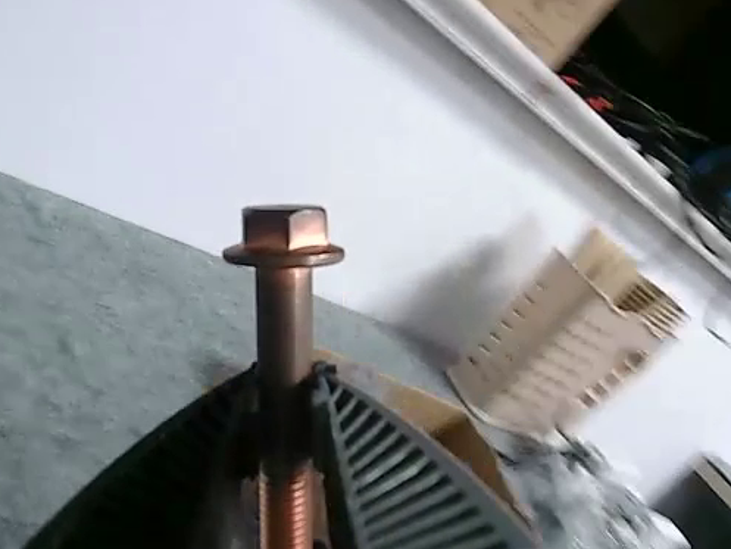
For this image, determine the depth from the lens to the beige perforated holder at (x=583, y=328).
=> 572 mm.
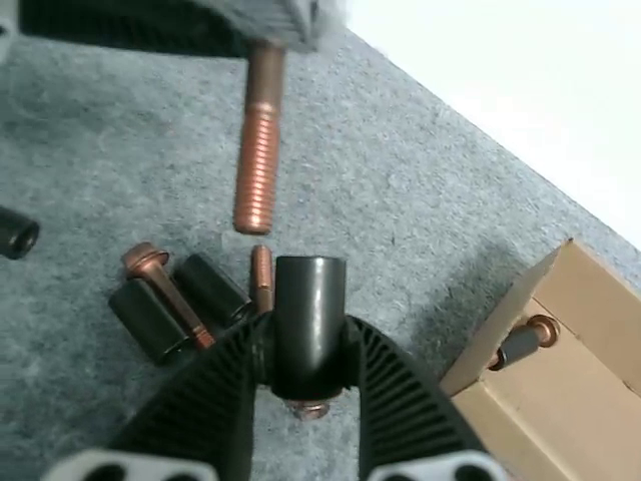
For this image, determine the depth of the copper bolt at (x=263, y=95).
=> 102 mm.
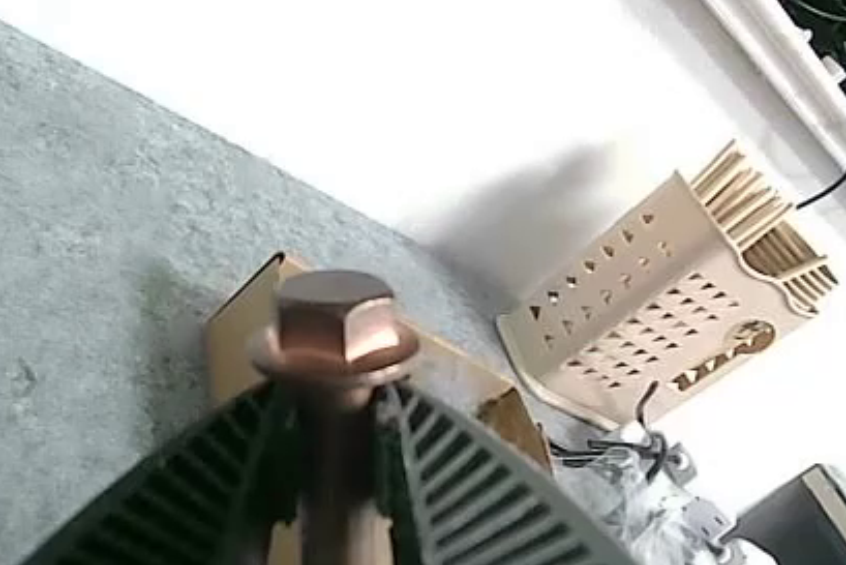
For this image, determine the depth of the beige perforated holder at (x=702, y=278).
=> 562 mm.
